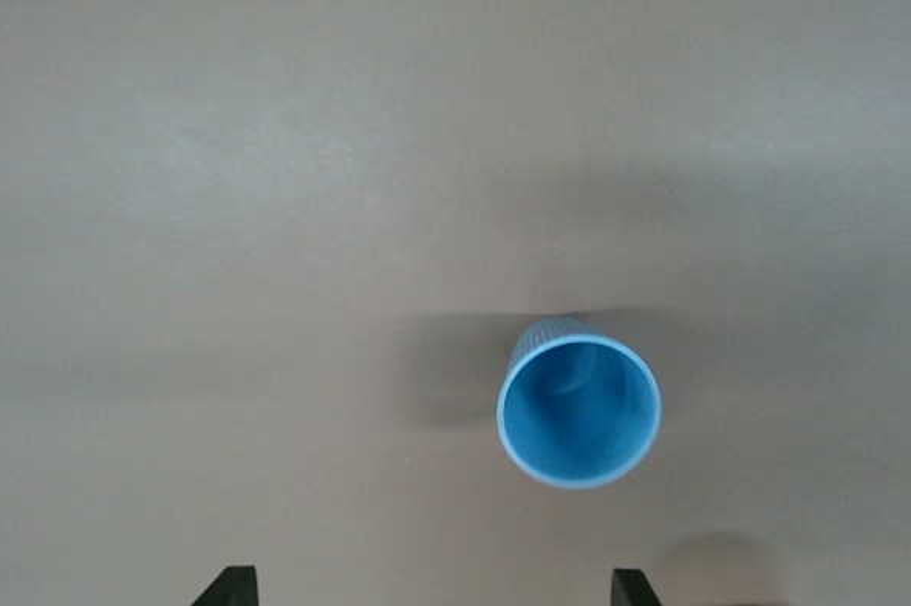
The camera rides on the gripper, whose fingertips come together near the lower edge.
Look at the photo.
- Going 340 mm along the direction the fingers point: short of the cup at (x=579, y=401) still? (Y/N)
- N.
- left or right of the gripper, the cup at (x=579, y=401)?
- Horizontally, the cup at (x=579, y=401) is offset from the gripper to the right.
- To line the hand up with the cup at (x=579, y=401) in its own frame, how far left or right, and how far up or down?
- In the gripper's frame, pointing the fingers straight at the cup at (x=579, y=401) calls for a shift of 81 mm to the right and 26 mm up.
